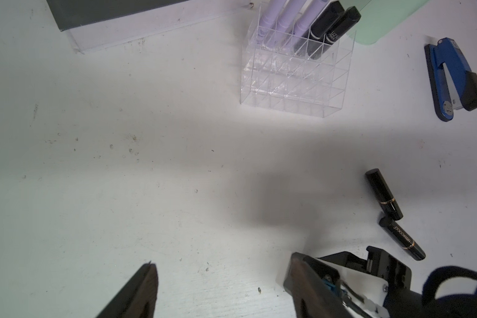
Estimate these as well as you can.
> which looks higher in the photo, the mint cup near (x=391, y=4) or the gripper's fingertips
the mint cup near (x=391, y=4)
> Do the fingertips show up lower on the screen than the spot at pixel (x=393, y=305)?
no
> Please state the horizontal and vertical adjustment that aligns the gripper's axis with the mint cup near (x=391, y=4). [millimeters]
right 257, up 134
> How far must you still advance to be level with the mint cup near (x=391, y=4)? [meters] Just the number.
0.327
